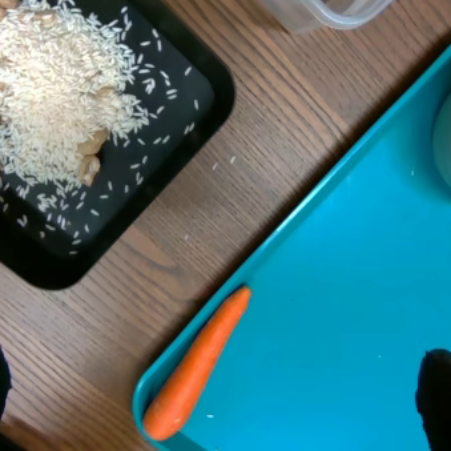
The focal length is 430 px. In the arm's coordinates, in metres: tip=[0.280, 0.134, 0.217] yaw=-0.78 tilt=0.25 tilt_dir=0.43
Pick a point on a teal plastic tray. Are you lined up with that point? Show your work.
Teal plastic tray: pixel (386, 276)
Spot straight below the gripper: (184, 191)
Gap right in the picture ≈ 0.158 m
Gap up in the picture ≈ -0.067 m
Picture right, in the arm's axes = (cos(yaw), sin(yaw)) = (cos(-0.78), sin(-0.78)) = (0.711, -0.703)
Picture up, in the arm's axes = (-sin(yaw), cos(yaw)) = (0.703, 0.711)
Move = gap right · picture right + gap up · picture up = 0.158 · (0.711, -0.703) + (-0.067) · (0.703, 0.711) = (0.065, -0.159) m
New position = tip + move = (0.280, 0.134) + (0.065, -0.159) = (0.345, -0.025) m
Distance to move = √(0.065² + (-0.159)²) = 0.172 m
Lined up (within 0.02 m)? 0.172 ≥ 0.02, so no
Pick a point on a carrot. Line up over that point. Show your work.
Carrot: pixel (169, 410)
Spot straight below the gripper: (184, 191)
Gap right in the picture ≈ -0.013 m
Gap up in the picture ≈ -0.160 m
Picture right, in the arm's axes = (cos(yaw), sin(yaw)) = (cos(-0.78), sin(-0.78)) = (0.711, -0.703)
Picture up, in the arm's axes = (-sin(yaw), cos(yaw)) = (0.703, 0.711)
Move = gap right · picture right + gap up · picture up = -0.013 · (0.711, -0.703) + (-0.160) · (0.703, 0.711) = (-0.122, -0.105) m
New position = tip + move = (0.280, 0.134) + (-0.122, -0.105) = (0.158, 0.029) m
Distance to move = √((-0.122)² + (-0.105)²) = 0.161 m
Lined up already (within 0.02 m)? 0.161 ≥ 0.02, so no
